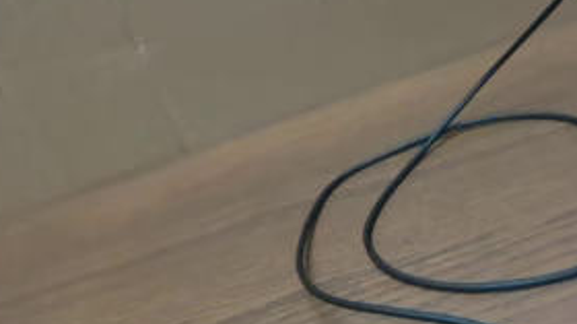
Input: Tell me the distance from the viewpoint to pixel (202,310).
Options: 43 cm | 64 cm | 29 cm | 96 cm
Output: 43 cm
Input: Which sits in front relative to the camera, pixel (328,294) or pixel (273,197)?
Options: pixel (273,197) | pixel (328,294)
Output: pixel (328,294)
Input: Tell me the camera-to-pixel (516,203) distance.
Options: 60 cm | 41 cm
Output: 41 cm
